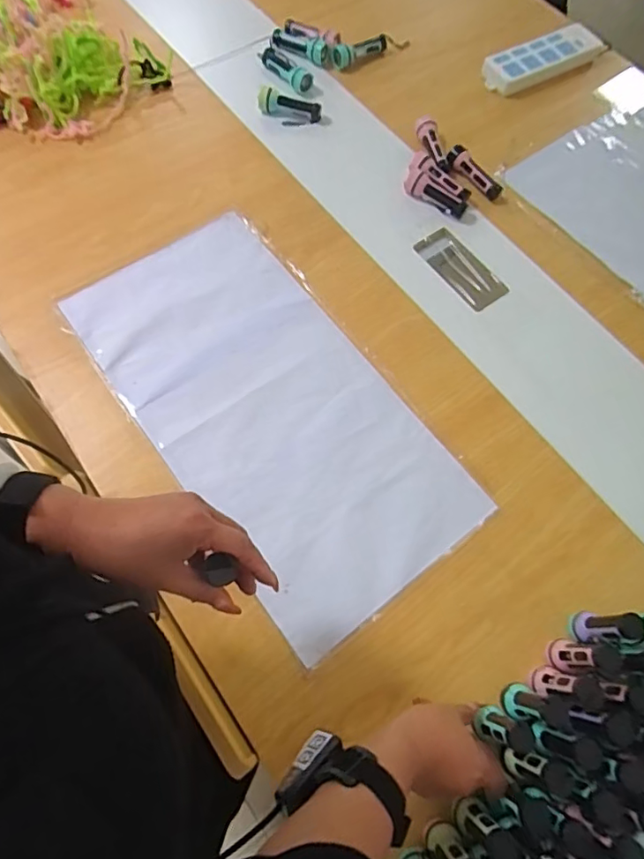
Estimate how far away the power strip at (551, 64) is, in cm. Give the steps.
Edge pixels: (484, 84), (599, 38)
Real span ≈ 22.9 cm
Span in pixels = √((599 − 484)² + (84 − 38)²) = 124 px
Focal length ≈ 520 px
Depth = focal length × real span ÷ span in pixels = 520 × 22.9 ÷ 124 = 96.0 cm
